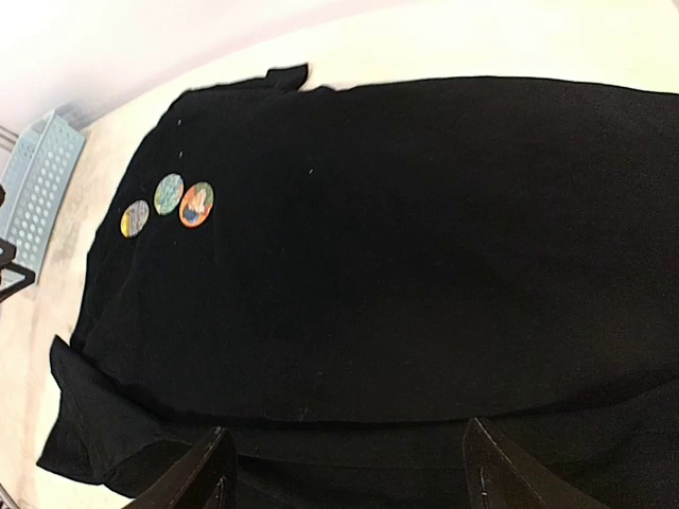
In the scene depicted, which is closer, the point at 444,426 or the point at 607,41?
the point at 444,426

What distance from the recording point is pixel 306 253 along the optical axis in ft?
0.865

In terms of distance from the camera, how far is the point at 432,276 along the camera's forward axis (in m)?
0.226

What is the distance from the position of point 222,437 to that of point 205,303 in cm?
21.2

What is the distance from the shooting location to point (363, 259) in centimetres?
24.6

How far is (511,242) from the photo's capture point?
8.39 inches

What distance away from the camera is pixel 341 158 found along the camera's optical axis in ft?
0.901

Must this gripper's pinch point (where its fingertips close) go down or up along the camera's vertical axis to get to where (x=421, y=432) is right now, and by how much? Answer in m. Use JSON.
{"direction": "down", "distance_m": 0.054}

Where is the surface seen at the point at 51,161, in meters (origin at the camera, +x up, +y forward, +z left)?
(0.148, 0.437, 0.465)

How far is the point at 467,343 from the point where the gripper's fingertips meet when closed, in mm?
135

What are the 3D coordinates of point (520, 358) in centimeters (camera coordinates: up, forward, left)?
(-6.2, 19.0, -10.6)

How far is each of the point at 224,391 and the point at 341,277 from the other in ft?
0.417

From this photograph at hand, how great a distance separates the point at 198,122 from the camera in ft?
1.083

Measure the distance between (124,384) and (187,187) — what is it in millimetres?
206

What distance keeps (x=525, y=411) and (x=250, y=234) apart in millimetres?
236

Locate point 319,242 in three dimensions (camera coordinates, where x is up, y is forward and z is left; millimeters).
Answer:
(8, 262, 16)

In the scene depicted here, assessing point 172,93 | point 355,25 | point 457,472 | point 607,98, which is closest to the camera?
point 457,472

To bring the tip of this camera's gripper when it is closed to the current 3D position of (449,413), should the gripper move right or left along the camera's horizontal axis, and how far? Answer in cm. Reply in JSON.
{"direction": "right", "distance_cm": 6.3}

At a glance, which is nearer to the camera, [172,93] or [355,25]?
[355,25]

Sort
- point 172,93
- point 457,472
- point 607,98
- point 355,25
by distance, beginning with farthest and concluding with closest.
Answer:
point 172,93, point 355,25, point 607,98, point 457,472

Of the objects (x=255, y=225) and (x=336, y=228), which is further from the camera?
(x=255, y=225)

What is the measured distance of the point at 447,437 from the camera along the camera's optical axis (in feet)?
0.617

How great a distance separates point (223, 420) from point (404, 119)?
0.273 metres

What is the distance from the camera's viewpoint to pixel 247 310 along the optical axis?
267 mm

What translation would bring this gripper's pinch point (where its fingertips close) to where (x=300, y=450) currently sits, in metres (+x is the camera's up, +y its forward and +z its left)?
(-0.076, 0.120, 0.028)

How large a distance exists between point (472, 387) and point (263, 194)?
0.214 metres

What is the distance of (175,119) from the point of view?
34.4cm
